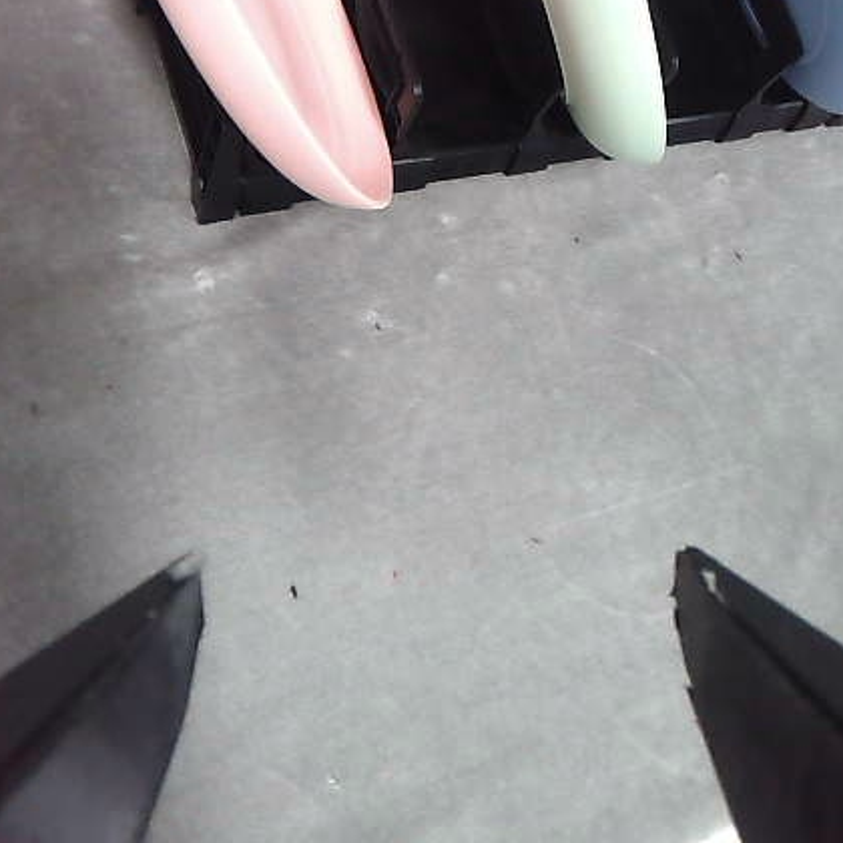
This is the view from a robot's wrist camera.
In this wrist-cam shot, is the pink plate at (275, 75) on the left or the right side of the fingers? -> left
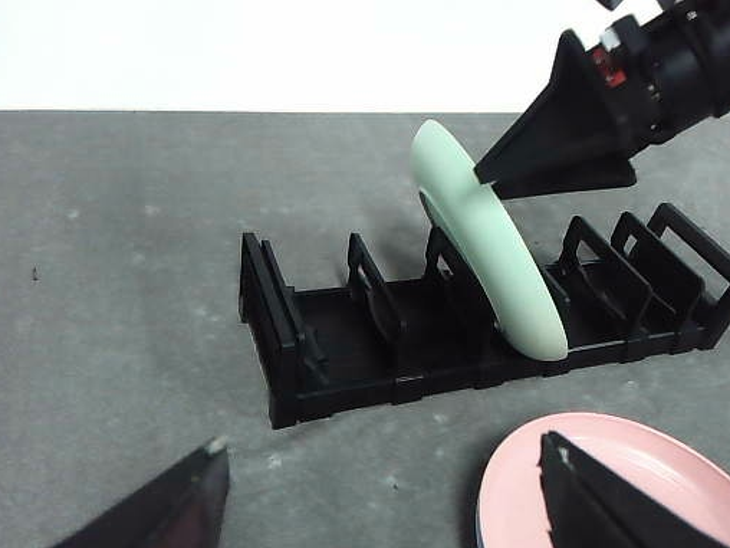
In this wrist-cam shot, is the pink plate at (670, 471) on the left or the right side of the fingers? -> right
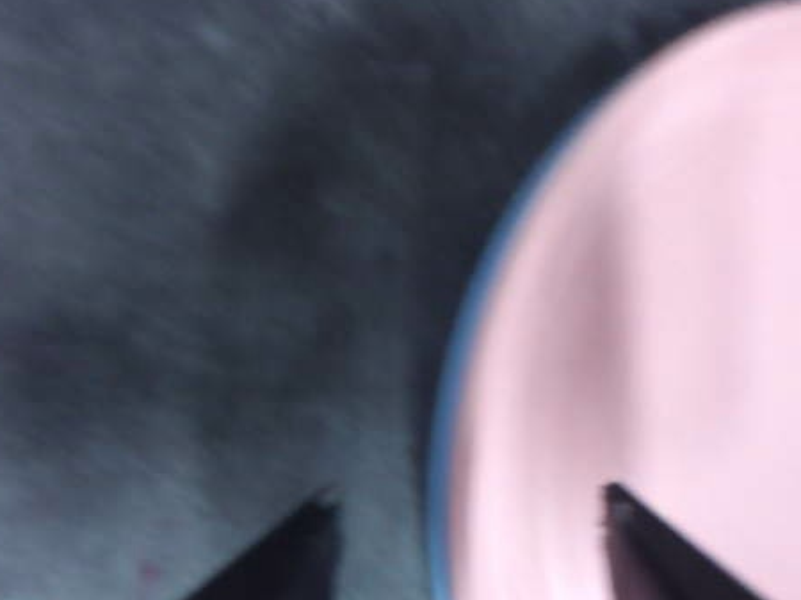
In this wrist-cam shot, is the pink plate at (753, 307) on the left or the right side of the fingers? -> right
